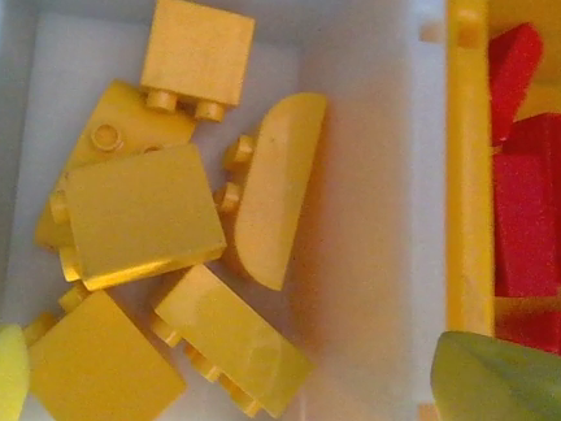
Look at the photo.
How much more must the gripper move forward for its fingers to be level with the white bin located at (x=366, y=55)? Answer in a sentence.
The gripper's remaining advance to be level with the white bin located at (x=366, y=55) is 72 millimeters.
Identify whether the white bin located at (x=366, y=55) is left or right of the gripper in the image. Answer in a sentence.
To line up with the white bin located at (x=366, y=55), the gripper must shift right.
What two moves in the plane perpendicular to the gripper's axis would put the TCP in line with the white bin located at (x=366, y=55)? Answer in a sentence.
The sideways and vertical offset from the gripper's axis to the white bin located at (x=366, y=55) is 37 millimeters right and 38 millimeters up.
